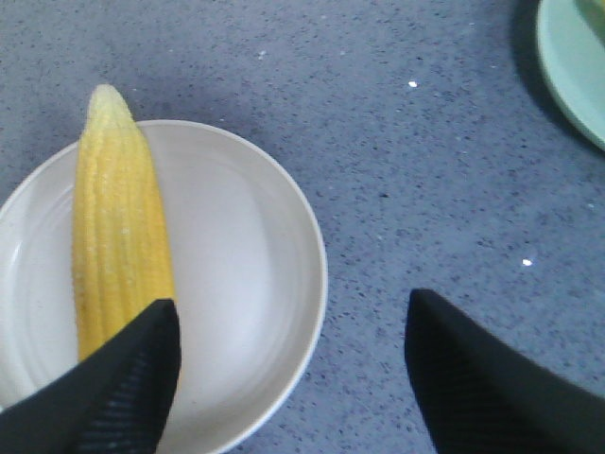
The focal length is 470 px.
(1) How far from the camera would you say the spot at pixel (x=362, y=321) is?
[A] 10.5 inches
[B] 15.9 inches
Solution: A
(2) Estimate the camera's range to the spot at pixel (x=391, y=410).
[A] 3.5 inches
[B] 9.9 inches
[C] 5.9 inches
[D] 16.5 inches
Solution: B
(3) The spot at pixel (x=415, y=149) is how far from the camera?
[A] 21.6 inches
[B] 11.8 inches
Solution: B
